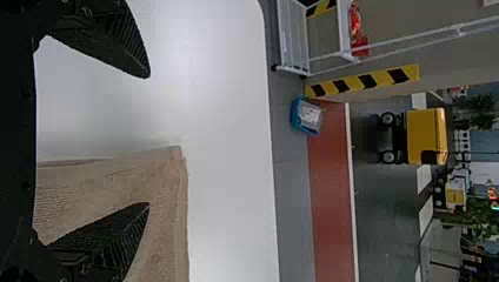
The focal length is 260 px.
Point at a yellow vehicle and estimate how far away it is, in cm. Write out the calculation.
Location: (418, 126)
Edge pixels: (412, 110), (415, 163)
Size in pixels = √((415 − 412)² + (163 − 110)²) = 53 px
Actual size ≈ 69.8 cm
Distance from the camera = focal length × actual size ÷ size in pixels = 260 × 69.8 ÷ 53 = 342.4 cm
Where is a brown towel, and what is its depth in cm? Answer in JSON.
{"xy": [85, 189], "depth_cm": 21.8}
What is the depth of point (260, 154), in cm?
41.3
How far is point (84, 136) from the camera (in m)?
0.239
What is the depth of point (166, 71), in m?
0.303
